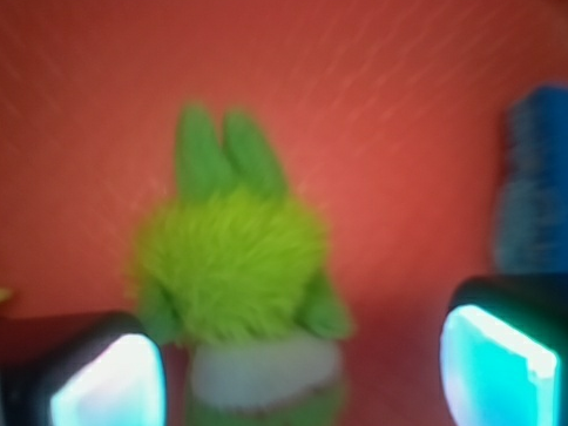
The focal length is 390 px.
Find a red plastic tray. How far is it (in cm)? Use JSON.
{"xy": [379, 38], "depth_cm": 12.7}
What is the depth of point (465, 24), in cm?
13.4
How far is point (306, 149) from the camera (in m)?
0.116
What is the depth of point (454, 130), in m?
0.126
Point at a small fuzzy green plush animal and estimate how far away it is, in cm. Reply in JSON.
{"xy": [234, 284], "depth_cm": 7.2}
